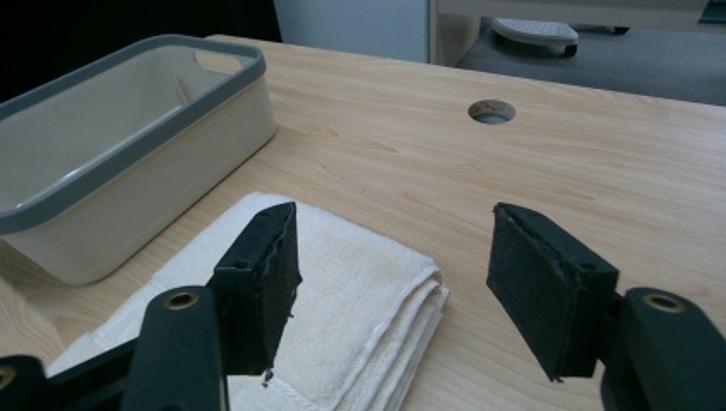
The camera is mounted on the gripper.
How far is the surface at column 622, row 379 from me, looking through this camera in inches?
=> 2.5 inches
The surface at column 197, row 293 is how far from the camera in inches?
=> 2.8 inches
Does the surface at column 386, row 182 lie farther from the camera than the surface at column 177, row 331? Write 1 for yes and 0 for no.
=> 1
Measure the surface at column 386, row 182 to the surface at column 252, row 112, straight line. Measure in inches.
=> 5.9 inches
